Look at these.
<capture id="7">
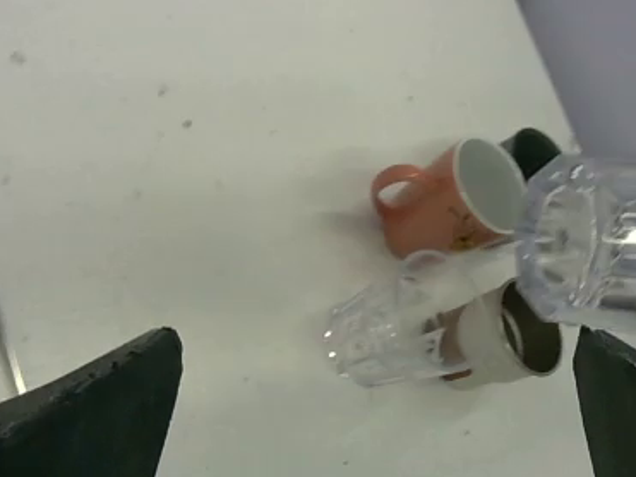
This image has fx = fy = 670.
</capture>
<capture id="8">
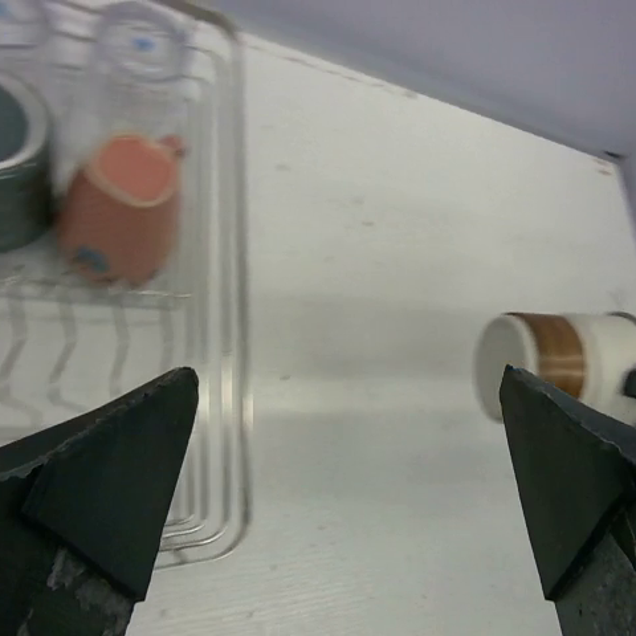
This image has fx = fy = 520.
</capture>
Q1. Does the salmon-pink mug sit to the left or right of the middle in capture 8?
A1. Left

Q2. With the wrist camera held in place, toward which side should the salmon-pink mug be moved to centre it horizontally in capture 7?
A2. Left

